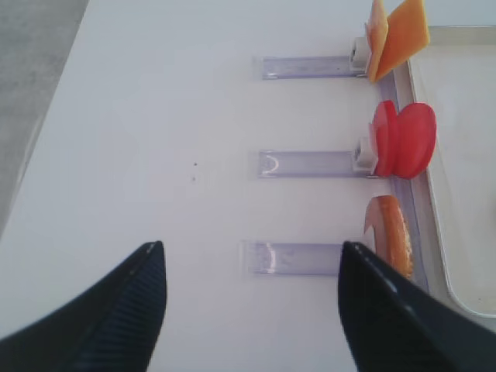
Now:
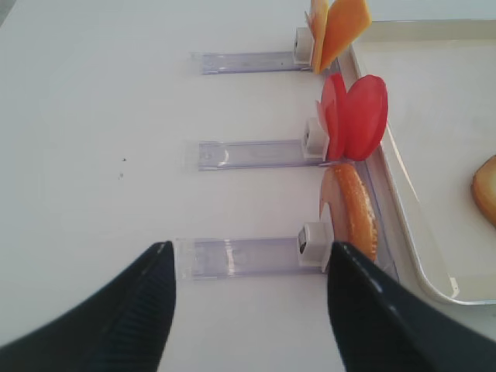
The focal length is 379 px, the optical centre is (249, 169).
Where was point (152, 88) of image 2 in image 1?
[217, 93]
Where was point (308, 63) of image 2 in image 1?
[364, 70]
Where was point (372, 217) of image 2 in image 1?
[410, 252]
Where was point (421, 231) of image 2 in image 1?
[457, 247]
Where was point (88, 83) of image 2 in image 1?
[162, 86]
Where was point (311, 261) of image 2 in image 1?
hidden
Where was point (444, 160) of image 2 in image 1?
[487, 178]
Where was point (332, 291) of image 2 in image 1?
on the gripper
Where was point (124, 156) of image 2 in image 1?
[195, 159]
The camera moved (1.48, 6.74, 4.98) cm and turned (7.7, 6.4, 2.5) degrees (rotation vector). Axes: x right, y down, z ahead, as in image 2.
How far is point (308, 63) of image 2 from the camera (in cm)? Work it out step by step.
Same point in image 1: (364, 70)
Lens distortion: small
Corrected for the turn = (364, 70) rotated by (-7.7, -6.4, -2.5) degrees = (314, 121)
Shift in y = 121 − 63 = 58 px
Pixels from centre = 121 − 169 = -48 px
Depth = (focal length × move down − pixels from centre × move ahead) / shift = (379 × 6.74 − (-48) × 4.98) / 58 = (2554.46 − (-239.04)) / 58 = 2793.5 / 58 = 48.2 cm
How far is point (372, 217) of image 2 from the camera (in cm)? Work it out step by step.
Same point in image 1: (410, 252)
Lens distortion: small
Corrected for the turn = (410, 252) rotated by (-7.7, -6.4, -2.5) degrees = (372, 296)
Shift in y = 296 − 217 = 79 px
Pixels from centre = 296 − 169 = 127 px
Depth = (focal length × move down − pixels from centre × move ahead) / shift = (379 × 6.74 − 127 × 4.98) / 79 = (2554.46 − 632.46) / 79 = 1922 / 79 = 24.3 cm
